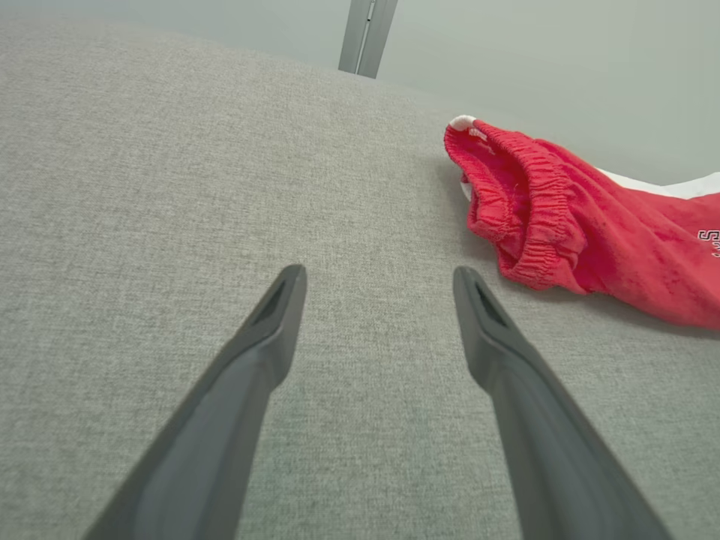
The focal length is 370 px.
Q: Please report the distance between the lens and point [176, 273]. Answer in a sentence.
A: From where the picture was taken, point [176, 273] is about 16.0 cm away.
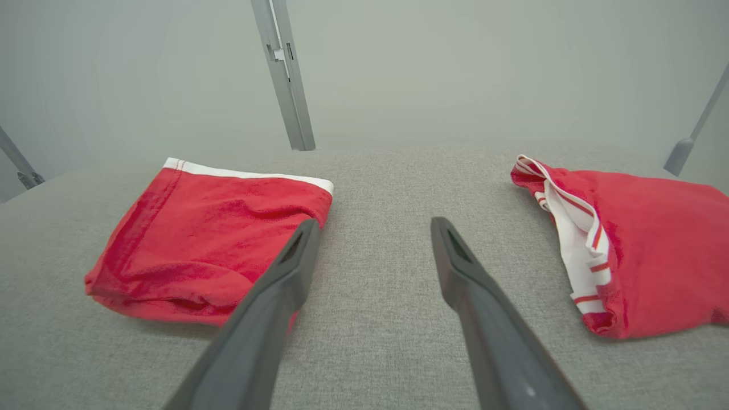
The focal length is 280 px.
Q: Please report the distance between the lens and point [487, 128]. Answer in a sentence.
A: From where the picture was taken, point [487, 128] is about 70.6 cm away.
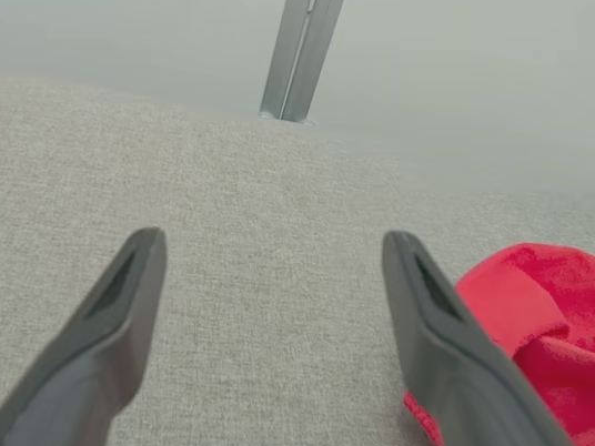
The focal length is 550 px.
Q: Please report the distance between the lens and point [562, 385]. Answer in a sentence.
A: From where the picture was taken, point [562, 385] is about 23.5 cm away.
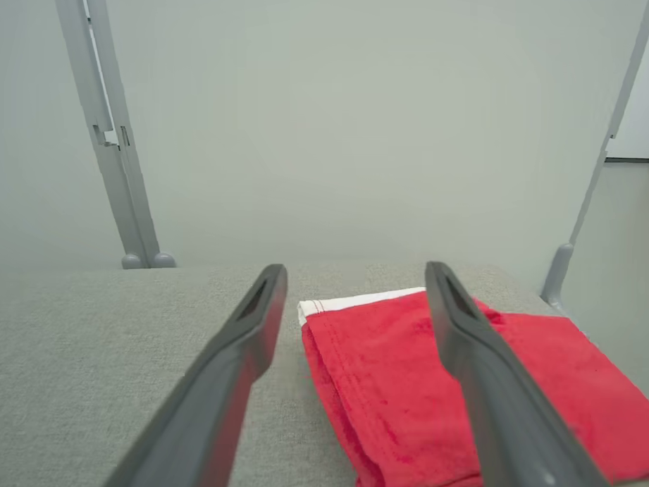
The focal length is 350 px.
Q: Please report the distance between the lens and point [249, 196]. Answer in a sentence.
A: From where the picture was taken, point [249, 196] is about 72.7 cm away.
